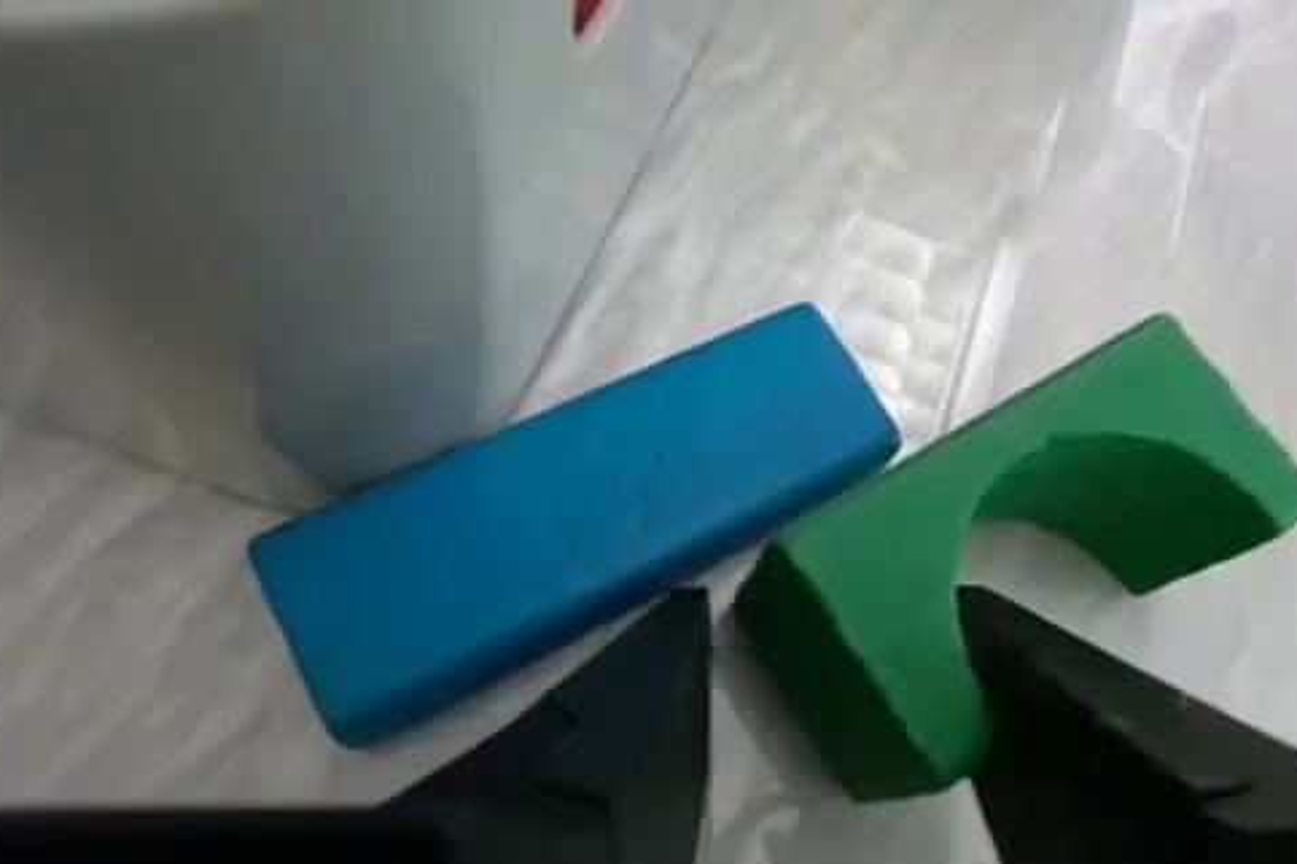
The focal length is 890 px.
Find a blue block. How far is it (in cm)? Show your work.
Position in the image: (431, 580)
Opposite edges: (290, 650), (869, 390)
Size in the image = √((869 − 290)² + (650 − 390)²) = 635 px
True size ≈ 7.4 cm
Distance from the camera = focal length × true size / size in the image = 890 × 7.4 / 635 = 10.4 cm
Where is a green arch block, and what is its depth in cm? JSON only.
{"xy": [1126, 456], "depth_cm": 10.7}
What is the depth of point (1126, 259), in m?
0.15
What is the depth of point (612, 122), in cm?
13.5
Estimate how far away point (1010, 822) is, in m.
0.09
